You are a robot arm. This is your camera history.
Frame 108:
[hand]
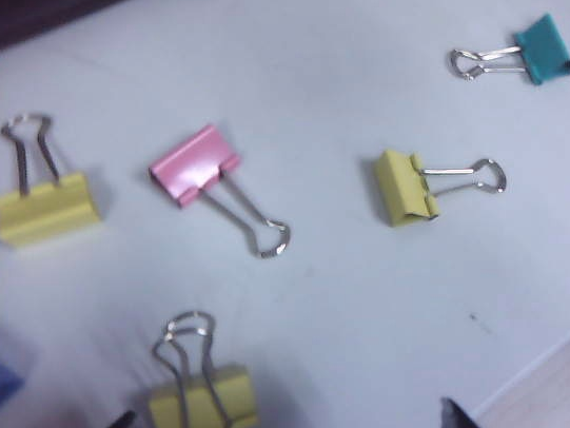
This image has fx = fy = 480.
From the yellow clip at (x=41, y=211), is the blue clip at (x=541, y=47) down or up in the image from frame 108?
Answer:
Up
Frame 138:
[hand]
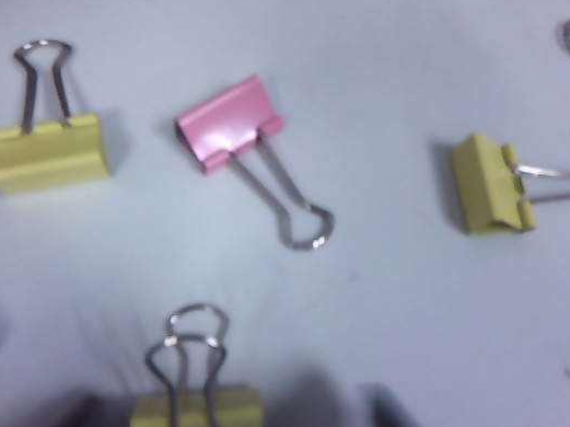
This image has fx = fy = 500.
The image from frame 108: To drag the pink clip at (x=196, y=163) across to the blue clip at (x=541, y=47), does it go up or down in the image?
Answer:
Up
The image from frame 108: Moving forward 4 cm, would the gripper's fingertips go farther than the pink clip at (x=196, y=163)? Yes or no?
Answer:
No
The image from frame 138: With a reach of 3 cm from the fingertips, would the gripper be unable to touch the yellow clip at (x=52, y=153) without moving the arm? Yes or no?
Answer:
Yes
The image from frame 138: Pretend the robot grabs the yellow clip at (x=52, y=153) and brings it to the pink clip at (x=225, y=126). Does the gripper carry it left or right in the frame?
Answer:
Right
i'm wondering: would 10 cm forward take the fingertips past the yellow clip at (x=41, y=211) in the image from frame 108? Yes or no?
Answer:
Yes
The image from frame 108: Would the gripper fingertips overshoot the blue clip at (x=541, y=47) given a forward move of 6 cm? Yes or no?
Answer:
No
